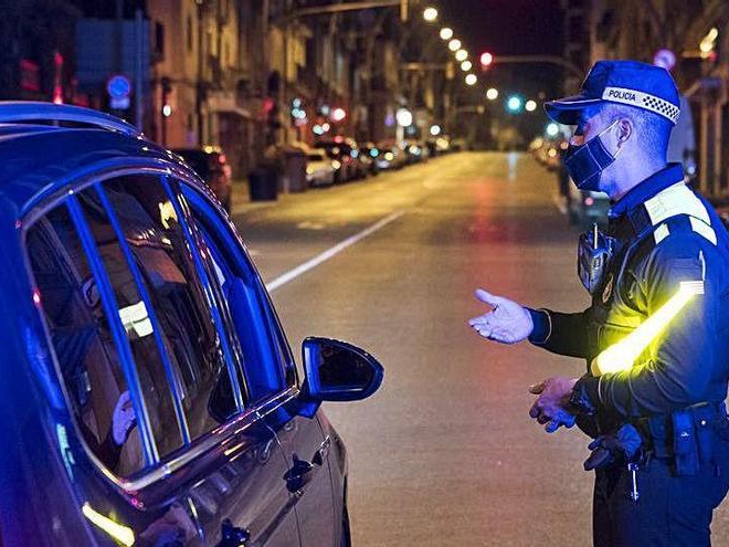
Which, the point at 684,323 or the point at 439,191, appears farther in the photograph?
the point at 439,191

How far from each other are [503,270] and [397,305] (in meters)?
4.79

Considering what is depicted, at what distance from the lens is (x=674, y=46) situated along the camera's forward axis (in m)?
57.6

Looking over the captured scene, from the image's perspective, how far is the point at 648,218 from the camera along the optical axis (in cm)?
375

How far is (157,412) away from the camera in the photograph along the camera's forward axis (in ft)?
9.94

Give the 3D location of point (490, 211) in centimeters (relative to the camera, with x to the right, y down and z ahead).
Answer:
(314, -154, 3954)

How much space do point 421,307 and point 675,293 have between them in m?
12.8

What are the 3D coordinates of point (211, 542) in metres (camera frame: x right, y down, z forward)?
(-0.27, 0.47, 2.78)

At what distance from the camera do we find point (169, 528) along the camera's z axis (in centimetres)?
259

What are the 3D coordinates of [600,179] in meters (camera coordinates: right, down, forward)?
(0.58, -0.23, 3.89)

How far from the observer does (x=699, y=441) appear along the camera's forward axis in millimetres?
3673

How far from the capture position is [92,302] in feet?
9.46

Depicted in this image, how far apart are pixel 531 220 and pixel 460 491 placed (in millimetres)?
27319

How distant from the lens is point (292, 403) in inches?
159

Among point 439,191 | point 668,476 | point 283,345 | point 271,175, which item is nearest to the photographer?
point 668,476

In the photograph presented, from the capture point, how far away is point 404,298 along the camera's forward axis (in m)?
17.3

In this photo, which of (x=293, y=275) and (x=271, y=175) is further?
(x=271, y=175)

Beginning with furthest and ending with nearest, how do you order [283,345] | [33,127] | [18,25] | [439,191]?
[439,191], [18,25], [283,345], [33,127]

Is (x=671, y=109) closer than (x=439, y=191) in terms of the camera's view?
Yes

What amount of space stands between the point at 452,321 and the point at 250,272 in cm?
1103

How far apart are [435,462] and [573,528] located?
160 cm

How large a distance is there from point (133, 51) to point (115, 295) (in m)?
39.9

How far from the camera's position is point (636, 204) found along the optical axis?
3.80 metres
